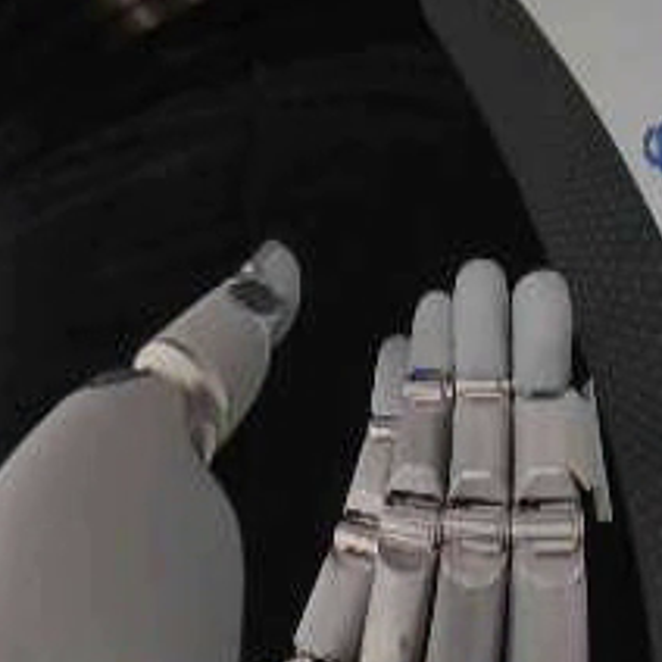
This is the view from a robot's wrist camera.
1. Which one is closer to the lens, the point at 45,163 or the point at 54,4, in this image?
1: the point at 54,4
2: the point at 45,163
1
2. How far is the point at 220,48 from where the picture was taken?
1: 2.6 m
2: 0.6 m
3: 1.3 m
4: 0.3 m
3
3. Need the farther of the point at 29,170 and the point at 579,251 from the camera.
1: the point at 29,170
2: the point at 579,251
1
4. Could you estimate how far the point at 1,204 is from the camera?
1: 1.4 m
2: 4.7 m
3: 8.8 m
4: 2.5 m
1
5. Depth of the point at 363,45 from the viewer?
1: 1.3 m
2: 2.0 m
1
